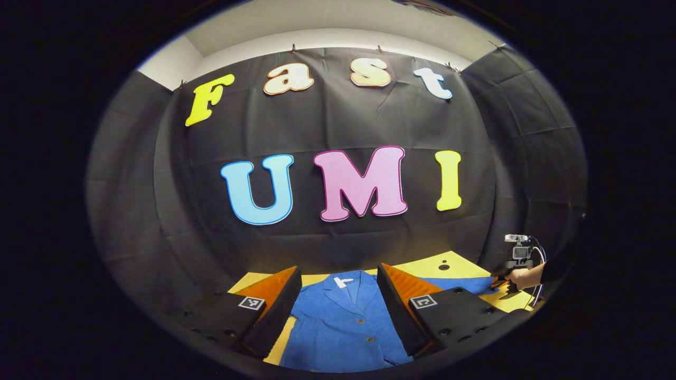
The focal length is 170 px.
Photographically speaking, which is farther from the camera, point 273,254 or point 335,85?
point 273,254

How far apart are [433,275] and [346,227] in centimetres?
42.3

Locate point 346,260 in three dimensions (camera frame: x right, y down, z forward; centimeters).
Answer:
(4.2, 33.4, 70.5)

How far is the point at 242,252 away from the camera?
68.2 centimetres

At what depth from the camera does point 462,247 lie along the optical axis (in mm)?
717

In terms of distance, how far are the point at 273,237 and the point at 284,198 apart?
207 mm

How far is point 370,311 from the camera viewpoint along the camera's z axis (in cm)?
37.8

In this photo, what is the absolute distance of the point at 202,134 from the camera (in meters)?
0.569

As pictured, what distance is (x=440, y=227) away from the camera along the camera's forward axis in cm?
68.0

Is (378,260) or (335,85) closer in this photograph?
(335,85)

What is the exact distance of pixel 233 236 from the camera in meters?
0.662

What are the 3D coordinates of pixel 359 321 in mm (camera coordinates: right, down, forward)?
(60, 393, 340)

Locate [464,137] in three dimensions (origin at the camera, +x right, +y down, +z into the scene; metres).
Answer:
(0.586, -0.303, 0.575)

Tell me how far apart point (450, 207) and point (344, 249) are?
530 mm

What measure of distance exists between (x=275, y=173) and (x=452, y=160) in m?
0.734

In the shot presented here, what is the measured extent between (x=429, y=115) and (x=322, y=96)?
446 mm

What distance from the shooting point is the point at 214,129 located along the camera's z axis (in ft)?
1.861

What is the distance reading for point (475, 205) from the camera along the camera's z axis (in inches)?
25.43

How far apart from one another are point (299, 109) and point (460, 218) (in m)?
0.909

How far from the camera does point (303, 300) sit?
1.536ft
